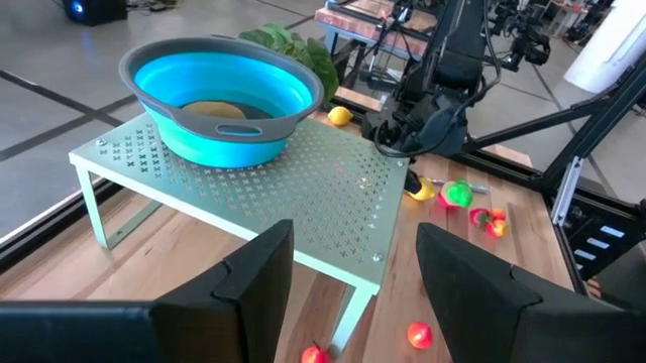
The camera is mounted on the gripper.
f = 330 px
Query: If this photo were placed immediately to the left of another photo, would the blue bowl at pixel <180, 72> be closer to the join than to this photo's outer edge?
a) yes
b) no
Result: b
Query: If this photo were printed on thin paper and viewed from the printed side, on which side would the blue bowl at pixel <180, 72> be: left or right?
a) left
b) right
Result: a
